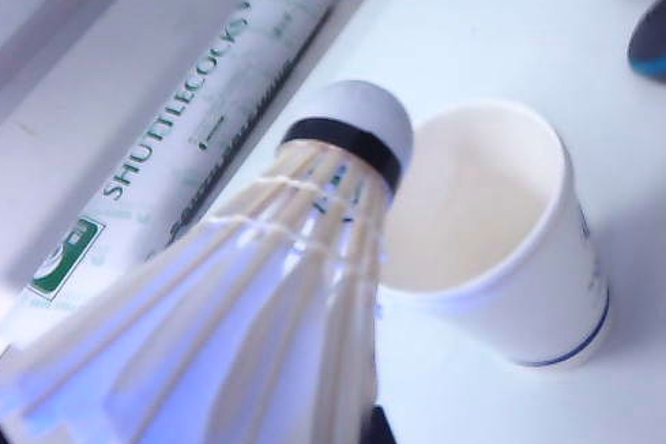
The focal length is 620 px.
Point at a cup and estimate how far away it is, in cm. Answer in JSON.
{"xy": [522, 275], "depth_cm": 17.1}
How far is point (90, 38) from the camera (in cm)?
54.9
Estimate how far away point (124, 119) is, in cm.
57.6
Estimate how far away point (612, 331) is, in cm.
23.5
